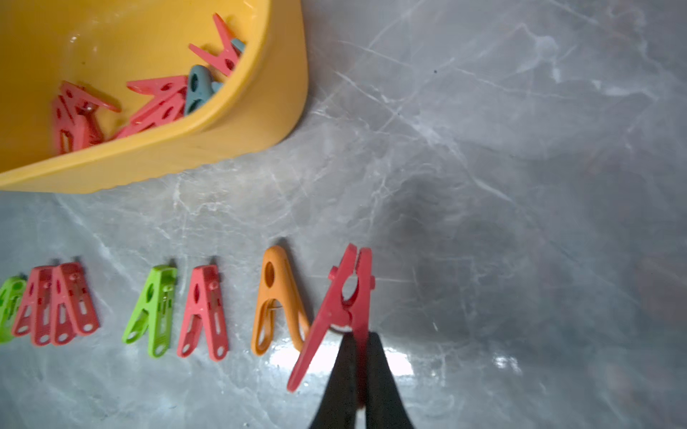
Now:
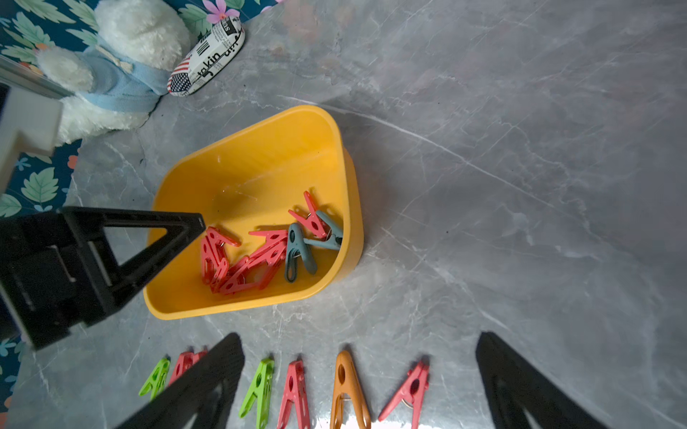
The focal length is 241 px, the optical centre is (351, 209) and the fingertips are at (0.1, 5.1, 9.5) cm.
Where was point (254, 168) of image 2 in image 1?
out of view
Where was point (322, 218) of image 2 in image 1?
[238, 47]
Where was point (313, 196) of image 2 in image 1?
[232, 26]
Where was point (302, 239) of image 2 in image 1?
[209, 84]
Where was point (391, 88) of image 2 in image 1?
out of view
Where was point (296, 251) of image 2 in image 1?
[199, 103]
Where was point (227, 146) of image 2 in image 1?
out of view
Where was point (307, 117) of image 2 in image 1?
out of view
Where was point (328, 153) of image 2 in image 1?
out of view
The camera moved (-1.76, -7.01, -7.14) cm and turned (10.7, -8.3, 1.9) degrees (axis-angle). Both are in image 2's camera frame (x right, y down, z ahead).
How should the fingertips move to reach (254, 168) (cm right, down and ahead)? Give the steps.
Match in image 1: out of view, so can't triangulate
Depth ≈ 29.9 cm
Right of the camera ≈ -12.1 cm
Down from the camera ≈ -4.8 cm
From the fingertips = (right, down, depth) - fingertips = (-12.1, -4.8, 29.9) - (0.1, 5.1, 9.5) = (-12.2, -9.9, 20.4) cm
Between the fingers? no
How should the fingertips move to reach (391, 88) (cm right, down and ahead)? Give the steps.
Match in image 1: out of view, so can't triangulate
Depth ≈ 27.3 cm
Right of the camera ≈ 4.4 cm
Down from the camera ≈ -12.8 cm
From the fingertips = (right, down, depth) - fingertips = (4.4, -12.8, 27.3) - (0.1, 5.1, 9.5) = (4.3, -17.9, 17.8) cm
Between the fingers? no
